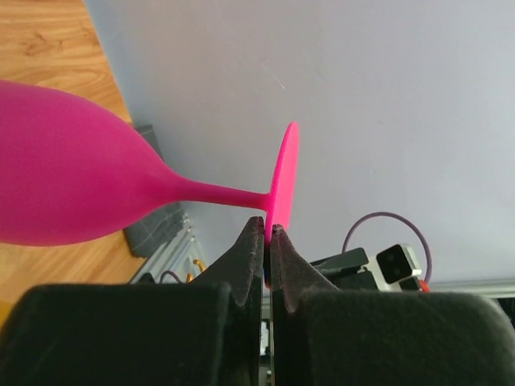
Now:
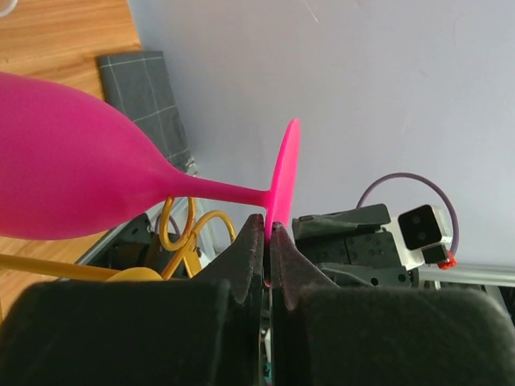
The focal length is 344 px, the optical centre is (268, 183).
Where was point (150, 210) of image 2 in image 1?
[153, 266]
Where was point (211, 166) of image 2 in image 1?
[204, 220]
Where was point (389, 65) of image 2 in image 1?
[350, 119]
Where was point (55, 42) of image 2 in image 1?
hidden
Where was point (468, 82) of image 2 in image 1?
[418, 127]
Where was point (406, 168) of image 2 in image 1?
[380, 207]
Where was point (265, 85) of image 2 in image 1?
[246, 145]
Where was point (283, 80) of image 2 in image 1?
[261, 139]
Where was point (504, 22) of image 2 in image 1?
[438, 78]
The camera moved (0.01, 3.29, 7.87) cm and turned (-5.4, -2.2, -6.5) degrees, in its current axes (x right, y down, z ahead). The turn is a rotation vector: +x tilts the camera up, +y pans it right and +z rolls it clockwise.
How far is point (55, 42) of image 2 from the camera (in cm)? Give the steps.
In image 1: hidden, so can't triangulate
Depth ≈ 47.2 cm
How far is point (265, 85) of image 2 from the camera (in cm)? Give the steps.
In image 1: (246, 145)
Lens distortion: small
Without the rotation = (246, 145) rotated by (5.4, 2.2, 6.5) degrees = (265, 110)
Disparity in y = 110 - 85 = 25 px
Pixels from centre = 110 - 183 = -73 px
Depth = (focal length × move down - pixels from centre × move ahead) / disparity = (344 × 3.29 - (-73) × 7.87) / 25 = (1131.76 - (-574.51)) / 25 = 1706.27 / 25 = 68.3 cm
